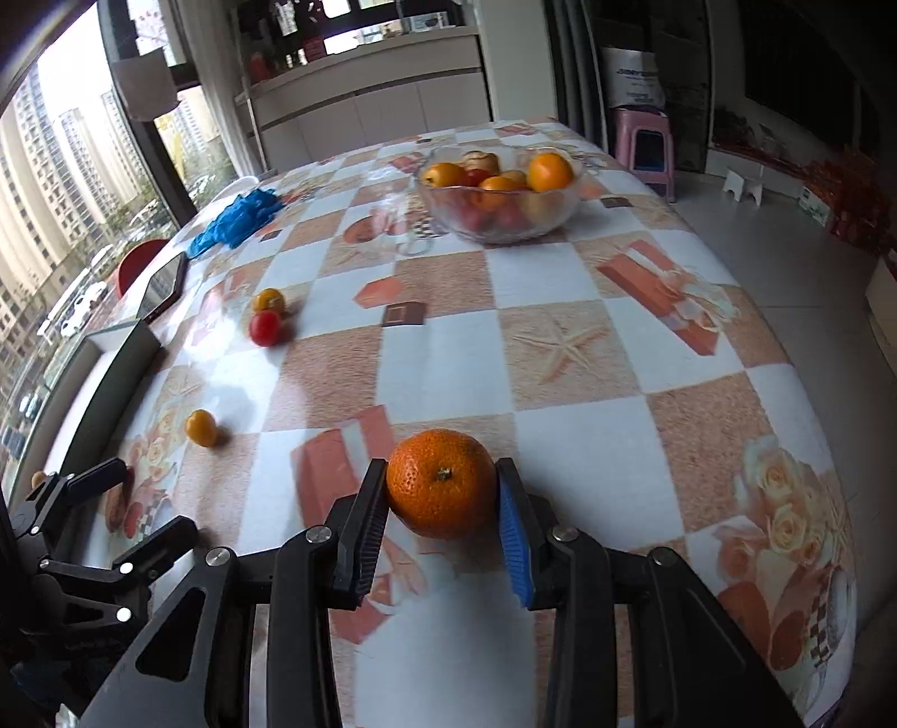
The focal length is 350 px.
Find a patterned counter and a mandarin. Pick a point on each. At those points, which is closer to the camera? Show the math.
Patterned counter: at (589, 359), depth ≈ 15.5 cm
Mandarin: at (442, 483), depth ≈ 9.8 cm
Depths: 9.8 < 15.5
Closer: mandarin
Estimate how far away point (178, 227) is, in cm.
104.8
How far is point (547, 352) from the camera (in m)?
0.16
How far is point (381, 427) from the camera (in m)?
0.15
